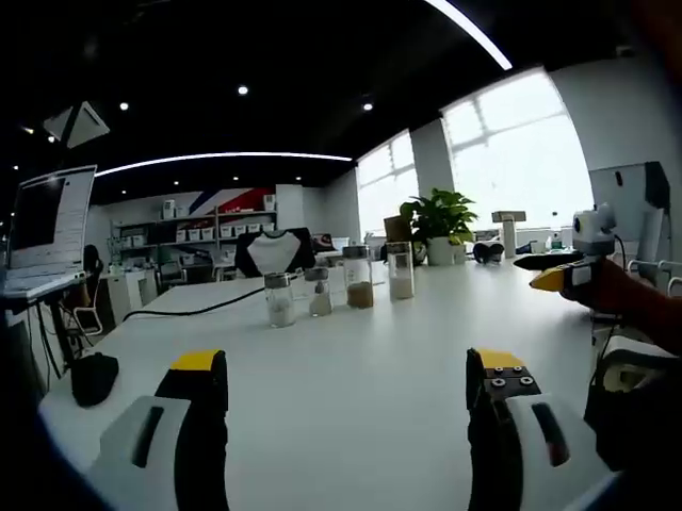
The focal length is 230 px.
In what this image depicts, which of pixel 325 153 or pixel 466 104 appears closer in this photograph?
pixel 466 104

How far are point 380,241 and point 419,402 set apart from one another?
192.9 cm

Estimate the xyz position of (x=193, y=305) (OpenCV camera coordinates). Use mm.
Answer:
(-419, 137, 490)

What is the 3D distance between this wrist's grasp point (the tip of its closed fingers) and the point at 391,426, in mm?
75

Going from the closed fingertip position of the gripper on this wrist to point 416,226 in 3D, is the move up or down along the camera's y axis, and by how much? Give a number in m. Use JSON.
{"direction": "up", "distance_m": 0.185}

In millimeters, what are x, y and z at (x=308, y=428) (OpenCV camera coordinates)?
(-28, 122, 121)

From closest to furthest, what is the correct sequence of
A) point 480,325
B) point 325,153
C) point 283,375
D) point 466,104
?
point 283,375 < point 480,325 < point 466,104 < point 325,153

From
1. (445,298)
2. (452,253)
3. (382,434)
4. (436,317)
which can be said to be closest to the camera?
(382,434)

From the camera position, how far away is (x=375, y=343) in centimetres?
26.4

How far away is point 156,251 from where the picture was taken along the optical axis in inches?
100.31

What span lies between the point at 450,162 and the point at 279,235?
92.69 inches

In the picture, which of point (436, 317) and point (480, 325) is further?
point (436, 317)

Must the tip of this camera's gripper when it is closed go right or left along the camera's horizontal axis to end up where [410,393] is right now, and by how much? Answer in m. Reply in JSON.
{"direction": "right", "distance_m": 0.054}

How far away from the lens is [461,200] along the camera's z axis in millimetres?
949

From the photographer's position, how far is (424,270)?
0.859 metres

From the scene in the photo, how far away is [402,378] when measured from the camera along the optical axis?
0.179 meters

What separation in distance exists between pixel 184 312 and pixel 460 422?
533mm

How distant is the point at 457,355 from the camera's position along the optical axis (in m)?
0.202

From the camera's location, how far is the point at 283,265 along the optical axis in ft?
3.973

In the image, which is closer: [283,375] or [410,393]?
[410,393]

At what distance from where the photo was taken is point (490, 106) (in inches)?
71.02

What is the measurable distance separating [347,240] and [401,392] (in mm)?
3812

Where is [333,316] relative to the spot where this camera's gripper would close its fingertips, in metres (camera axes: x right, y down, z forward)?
(-0.025, 0.060, 0.263)

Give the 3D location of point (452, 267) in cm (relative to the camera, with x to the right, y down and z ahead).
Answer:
(43.2, 5.5, 86.1)

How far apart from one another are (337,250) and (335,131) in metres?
2.103

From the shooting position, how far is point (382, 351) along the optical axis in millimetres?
239

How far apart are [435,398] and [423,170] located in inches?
126.92
